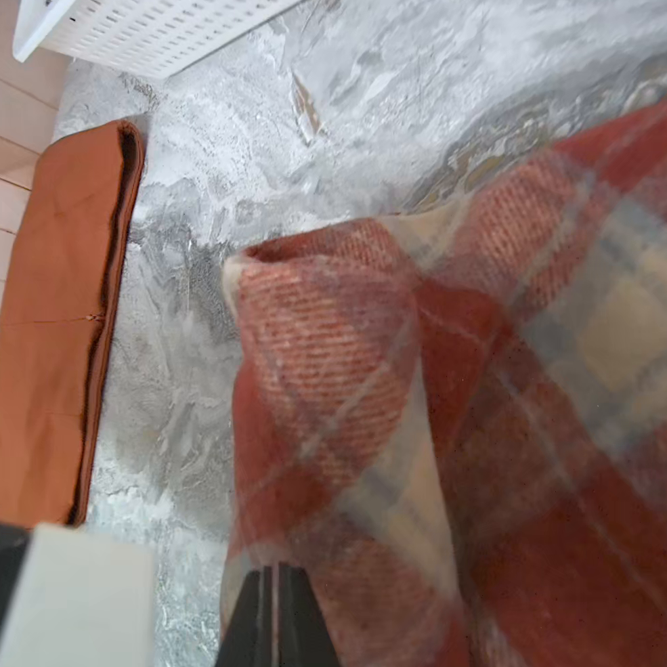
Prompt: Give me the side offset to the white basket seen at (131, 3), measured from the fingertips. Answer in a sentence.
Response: Lining my fingers up with the white basket takes a sideways move of 93 millimetres left.

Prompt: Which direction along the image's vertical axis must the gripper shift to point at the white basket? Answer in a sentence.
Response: The gripper, to aim squarely at the white basket, must move in the image up.

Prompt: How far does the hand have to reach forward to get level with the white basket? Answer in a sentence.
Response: Measured along the approach axis, the fingertips are short of the white basket by 259 millimetres.

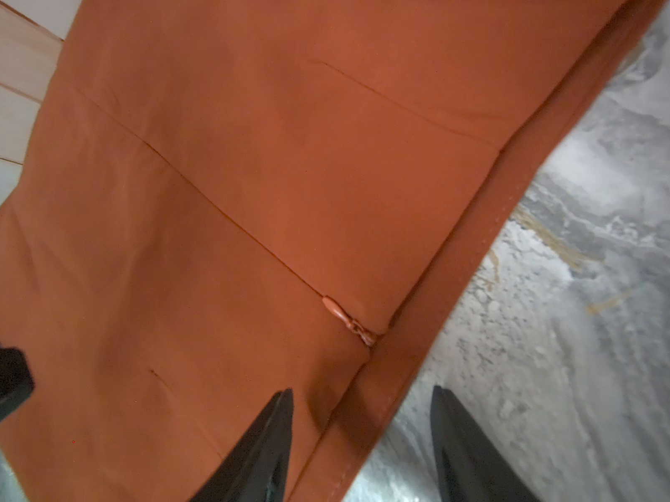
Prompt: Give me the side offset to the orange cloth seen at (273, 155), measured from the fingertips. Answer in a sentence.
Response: Lining my fingers up with the orange cloth takes a sideways move of 46 millimetres left.

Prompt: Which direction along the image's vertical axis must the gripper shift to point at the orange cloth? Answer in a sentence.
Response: The gripper, to aim squarely at the orange cloth, must move in the image up.

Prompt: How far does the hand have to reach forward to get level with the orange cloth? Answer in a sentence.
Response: Measured along the approach axis, the fingertips are short of the orange cloth by 73 millimetres.

